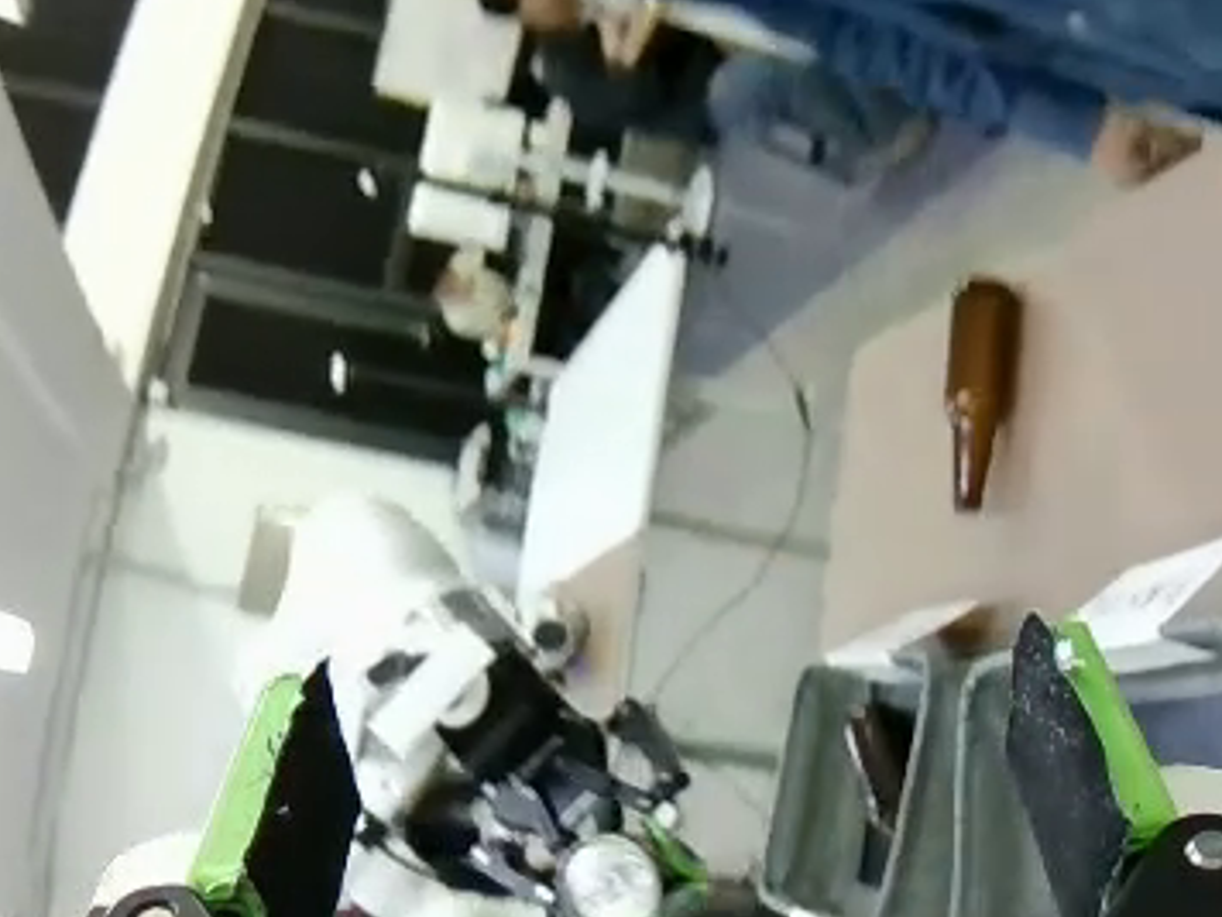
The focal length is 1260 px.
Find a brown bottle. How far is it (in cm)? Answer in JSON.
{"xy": [986, 307], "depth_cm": 101.4}
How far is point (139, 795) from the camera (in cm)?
524.1
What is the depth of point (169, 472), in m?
5.683
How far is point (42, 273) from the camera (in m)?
4.045
